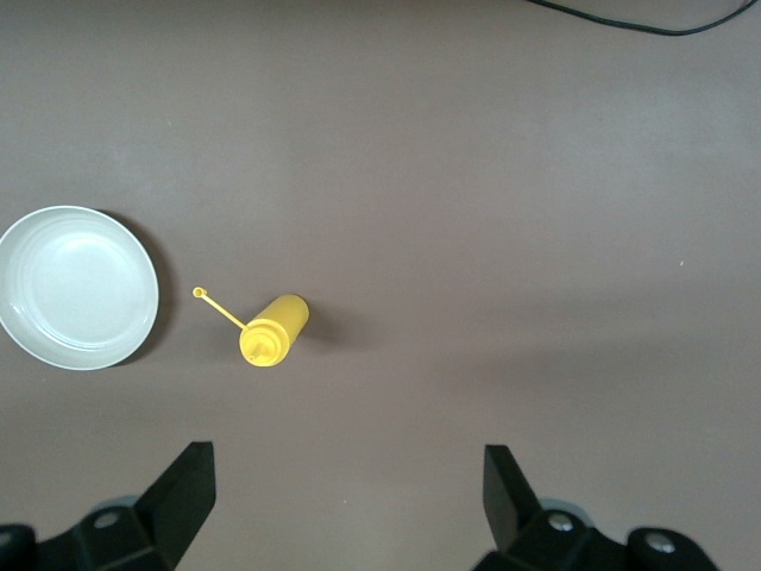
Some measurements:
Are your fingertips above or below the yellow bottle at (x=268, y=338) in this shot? Below.
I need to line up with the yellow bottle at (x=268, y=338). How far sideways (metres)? Left 0.093m.
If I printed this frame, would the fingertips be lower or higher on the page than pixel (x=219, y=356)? Lower.
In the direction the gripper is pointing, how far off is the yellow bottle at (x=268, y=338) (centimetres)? ~26.1cm.
